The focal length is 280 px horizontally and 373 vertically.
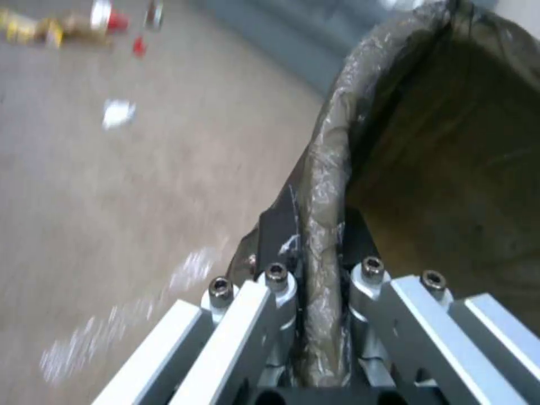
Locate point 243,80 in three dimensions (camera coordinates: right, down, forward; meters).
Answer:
(-0.101, -0.371, 1.087)

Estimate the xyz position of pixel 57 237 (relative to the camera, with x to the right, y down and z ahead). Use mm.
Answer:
(-390, 42, 503)

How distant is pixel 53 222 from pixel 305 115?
78.1cm

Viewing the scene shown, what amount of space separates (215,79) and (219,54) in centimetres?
21.6

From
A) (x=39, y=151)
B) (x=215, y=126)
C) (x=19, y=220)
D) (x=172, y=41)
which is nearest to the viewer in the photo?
(x=19, y=220)

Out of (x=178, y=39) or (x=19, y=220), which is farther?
(x=178, y=39)

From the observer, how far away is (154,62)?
104.0 centimetres

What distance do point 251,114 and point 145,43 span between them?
1.844 ft

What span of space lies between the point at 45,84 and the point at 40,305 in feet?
2.018

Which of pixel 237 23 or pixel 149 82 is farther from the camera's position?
pixel 237 23

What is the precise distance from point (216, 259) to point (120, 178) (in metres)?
0.281

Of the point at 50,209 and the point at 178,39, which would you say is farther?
the point at 178,39

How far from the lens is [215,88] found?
1.007m

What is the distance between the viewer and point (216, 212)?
625 mm

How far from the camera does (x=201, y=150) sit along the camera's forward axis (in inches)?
29.94

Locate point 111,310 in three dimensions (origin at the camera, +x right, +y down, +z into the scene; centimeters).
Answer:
(-25.5, 12.6, 44.2)

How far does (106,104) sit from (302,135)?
1.980 feet

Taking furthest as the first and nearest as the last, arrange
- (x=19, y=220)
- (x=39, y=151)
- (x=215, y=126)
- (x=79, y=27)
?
(x=79, y=27)
(x=215, y=126)
(x=39, y=151)
(x=19, y=220)

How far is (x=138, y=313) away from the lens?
0.448 metres

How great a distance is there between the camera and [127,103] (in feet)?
2.736

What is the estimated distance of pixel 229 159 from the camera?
2.495 feet

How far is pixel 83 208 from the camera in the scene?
0.556 m

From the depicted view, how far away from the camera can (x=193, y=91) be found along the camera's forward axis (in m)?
0.957
